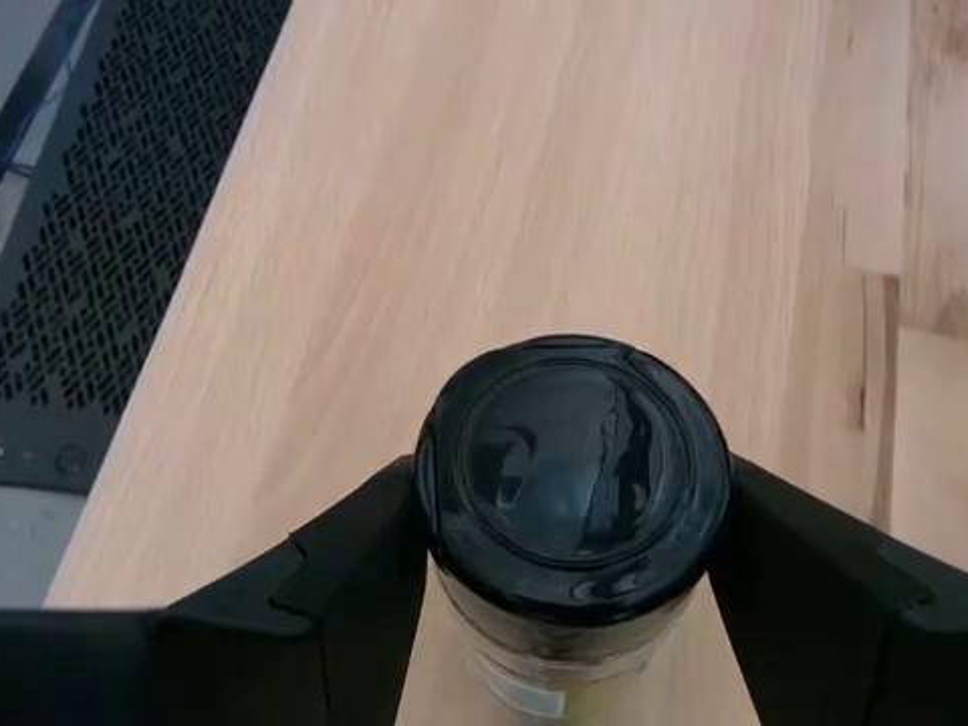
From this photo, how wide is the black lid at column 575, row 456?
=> 4.3 centimeters
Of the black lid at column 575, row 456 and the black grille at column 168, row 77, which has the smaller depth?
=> The black lid
